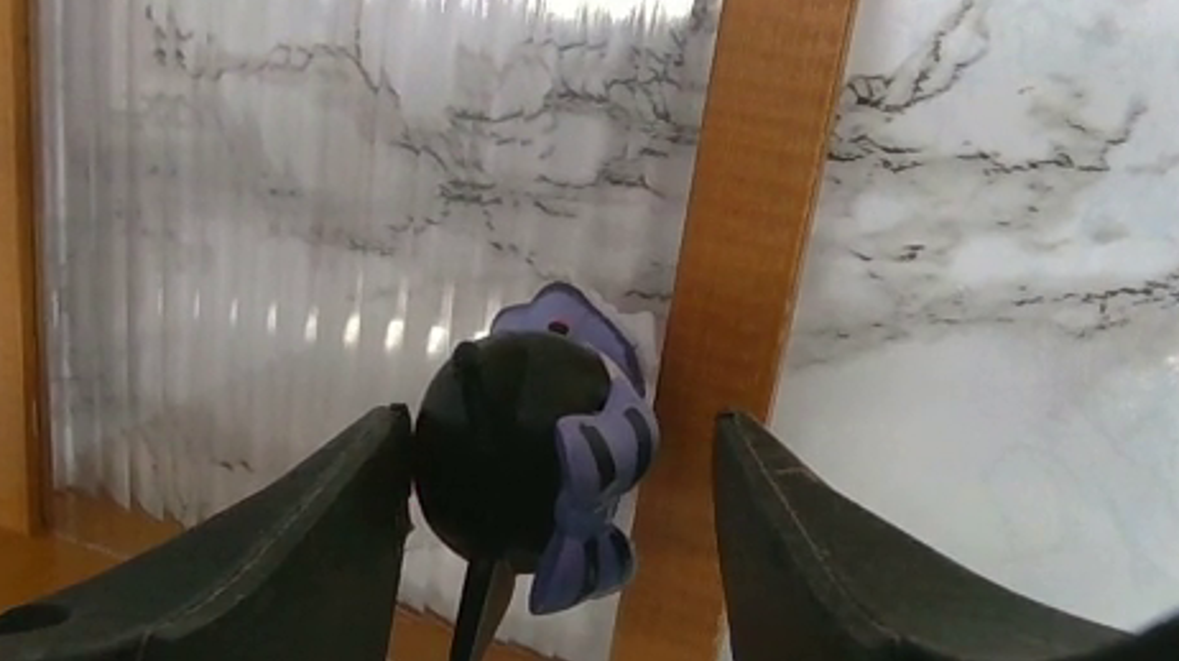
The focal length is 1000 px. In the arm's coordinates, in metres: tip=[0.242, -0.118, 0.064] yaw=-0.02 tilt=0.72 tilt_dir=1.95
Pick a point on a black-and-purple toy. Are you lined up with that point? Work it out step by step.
Black-and-purple toy: at (532, 453)
Going straight down, the gripper lands at: (558, 436)
Offset right in the image: about 0.001 m
Offset up in the image: about 0.002 m
Image right, in the arm's axes = (cos(yaw), sin(yaw)) = (cos(-0.02), sin(-0.02)) = (1.000, -0.020)
Image up, in the arm's axes = (-sin(yaw), cos(yaw)) = (0.020, 1.000)
Move = offset right * image right + offset up * image up = 0.001 * (1.000, -0.020) + 0.002 * (0.020, 1.000) = (0.001, 0.002) m
Target = tip + move = (0.242, -0.118) + (0.001, 0.002) = (0.243, -0.116) m
Length of the move = sqrt(0.001^2 + 0.002^2) = 0.002 m
Lined up (within 0.02 m)? 0.002 < 0.02, so yes
